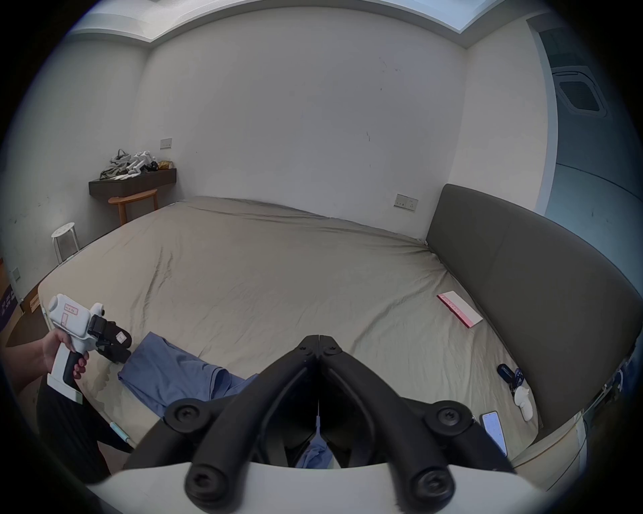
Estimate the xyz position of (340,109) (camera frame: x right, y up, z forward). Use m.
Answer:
(0.126, 1.009, 1.040)

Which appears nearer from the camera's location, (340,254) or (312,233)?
(340,254)

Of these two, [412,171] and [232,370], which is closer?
[232,370]

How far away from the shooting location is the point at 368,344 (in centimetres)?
46.1

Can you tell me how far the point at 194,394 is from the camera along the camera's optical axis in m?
0.237

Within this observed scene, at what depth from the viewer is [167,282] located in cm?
48.2

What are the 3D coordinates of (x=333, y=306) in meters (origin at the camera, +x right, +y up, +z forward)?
(0.036, -0.151, 0.570)

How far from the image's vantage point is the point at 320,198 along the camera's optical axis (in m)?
1.347

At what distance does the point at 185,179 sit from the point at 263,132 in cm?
85.0

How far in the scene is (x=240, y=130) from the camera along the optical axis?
1140 millimetres

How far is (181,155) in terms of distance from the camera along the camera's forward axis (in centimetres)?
122.8

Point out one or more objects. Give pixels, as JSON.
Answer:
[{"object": "phone", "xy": [494, 430]}, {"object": "wall shelf", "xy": [131, 181]}, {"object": "grey headboard", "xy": [522, 277]}, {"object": "shirt", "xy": [167, 373]}, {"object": "stool", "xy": [64, 230]}]

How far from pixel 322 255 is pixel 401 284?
1.218ft

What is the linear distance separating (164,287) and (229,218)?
660mm

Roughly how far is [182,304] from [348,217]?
120.6cm

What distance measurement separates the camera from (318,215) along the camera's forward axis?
4.500ft

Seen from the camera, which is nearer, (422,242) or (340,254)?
(340,254)

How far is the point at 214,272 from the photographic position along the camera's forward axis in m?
0.588
